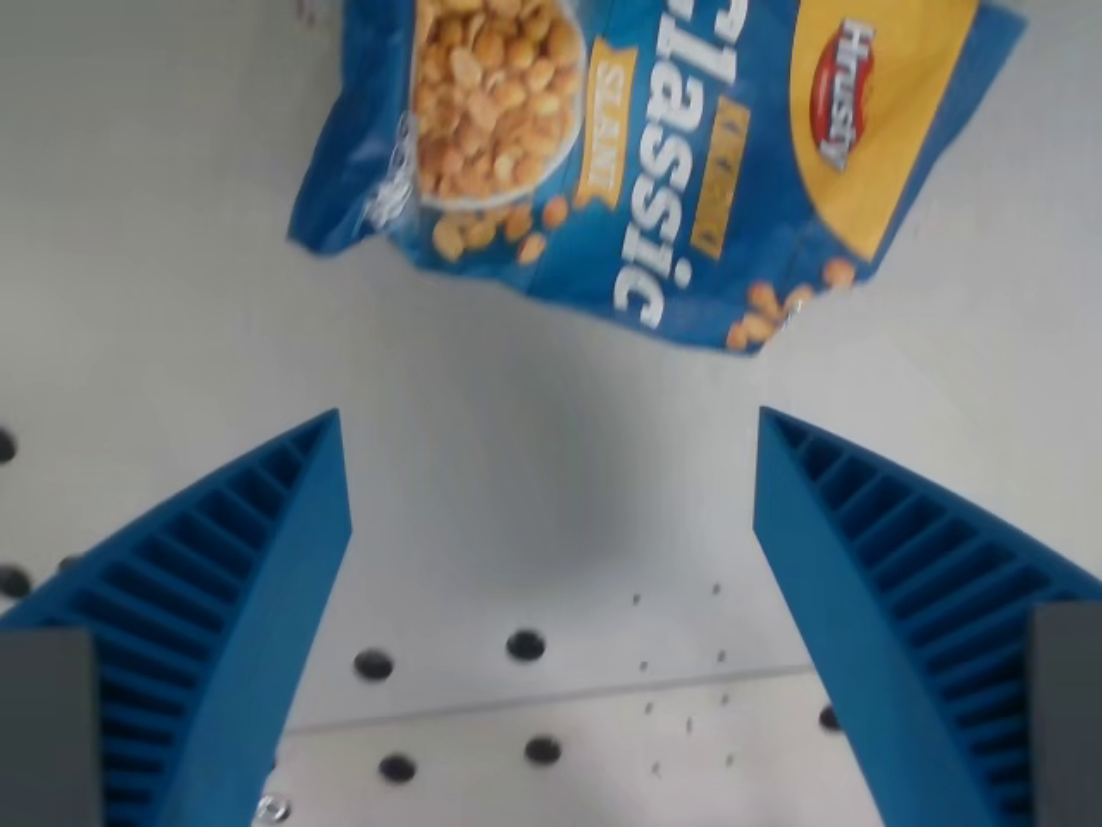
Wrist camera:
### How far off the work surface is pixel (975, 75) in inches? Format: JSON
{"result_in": 1.3}

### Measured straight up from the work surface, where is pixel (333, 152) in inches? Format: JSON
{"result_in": 1.5}

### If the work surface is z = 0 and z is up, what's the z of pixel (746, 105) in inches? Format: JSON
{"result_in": 0.9}

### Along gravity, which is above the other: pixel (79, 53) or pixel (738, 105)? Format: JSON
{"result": "pixel (738, 105)"}

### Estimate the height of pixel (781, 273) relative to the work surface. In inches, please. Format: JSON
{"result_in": 1.3}

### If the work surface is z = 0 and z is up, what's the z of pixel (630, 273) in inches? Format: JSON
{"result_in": 0.7}

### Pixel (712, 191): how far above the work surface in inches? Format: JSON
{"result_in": 0.8}

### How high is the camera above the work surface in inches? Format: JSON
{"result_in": 15.5}

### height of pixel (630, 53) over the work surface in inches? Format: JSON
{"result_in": 0.7}

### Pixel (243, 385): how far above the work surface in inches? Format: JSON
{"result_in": 0.0}

